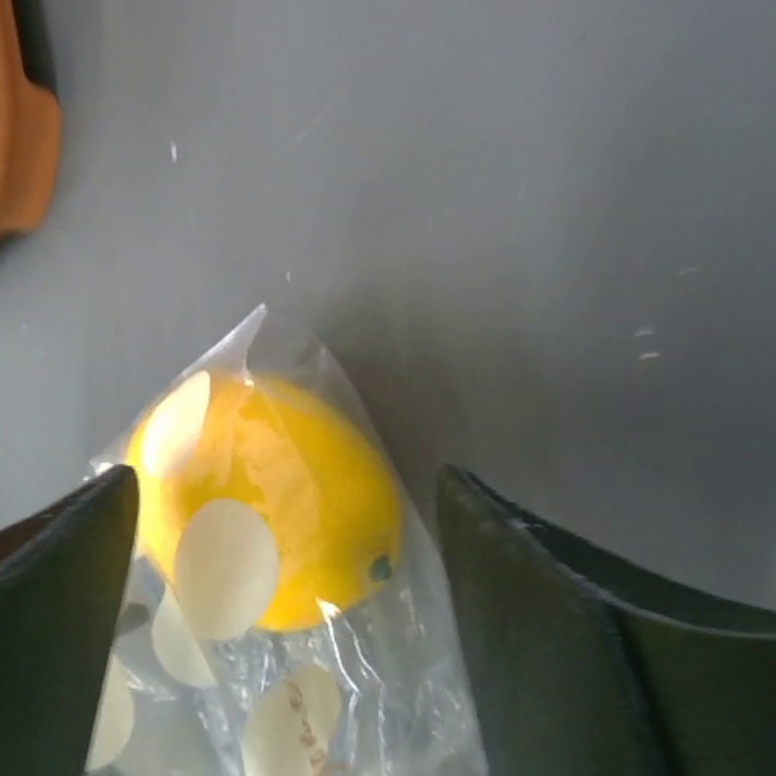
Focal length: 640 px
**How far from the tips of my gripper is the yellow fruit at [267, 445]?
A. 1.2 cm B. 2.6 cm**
A. 1.2 cm

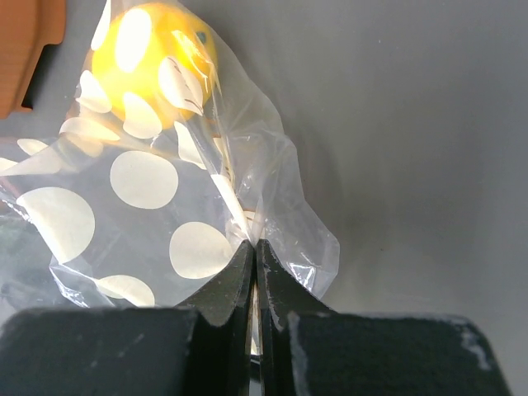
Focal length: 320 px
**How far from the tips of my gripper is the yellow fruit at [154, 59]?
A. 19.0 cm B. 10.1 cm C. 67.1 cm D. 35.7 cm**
B. 10.1 cm

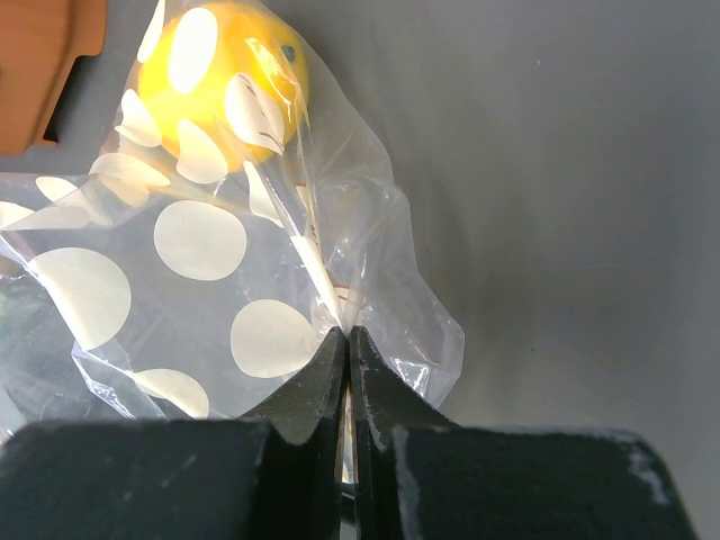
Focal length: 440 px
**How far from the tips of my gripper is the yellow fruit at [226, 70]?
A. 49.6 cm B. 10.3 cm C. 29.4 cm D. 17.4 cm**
B. 10.3 cm

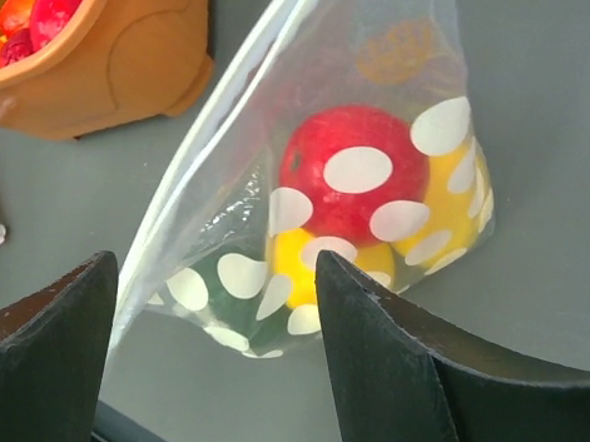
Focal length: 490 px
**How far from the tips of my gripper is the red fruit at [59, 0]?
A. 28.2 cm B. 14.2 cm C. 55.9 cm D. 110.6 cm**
A. 28.2 cm

